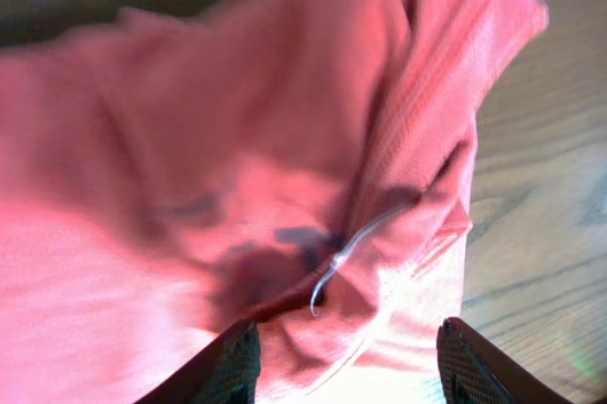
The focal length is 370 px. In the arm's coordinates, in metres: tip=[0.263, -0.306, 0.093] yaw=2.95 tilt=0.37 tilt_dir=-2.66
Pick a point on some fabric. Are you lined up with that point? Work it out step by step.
Fabric: at (203, 142)
Where the gripper would land: (293, 235)
Offset right in the image ~ -0.037 m
Offset up in the image ~ 0.045 m
Image right, in the arm's axes = (cos(yaw), sin(yaw)) = (cos(2.95), sin(2.95)) = (-0.982, 0.190)
Image up, in the arm's axes = (-sin(yaw), cos(yaw)) = (-0.190, -0.982)
Move = offset right * image right + offset up * image up = -0.037 * (-0.982, 0.190) + 0.045 * (-0.190, -0.982) = (0.028, -0.051) m
Target = tip + move = (0.263, -0.306) + (0.028, -0.051) = (0.291, -0.357) m
Length of the move = sqrt(0.028**2 + (-0.051)**2) = 0.058 m
Lined up (within 0.02 m)? 0.058 >= 0.02, so no
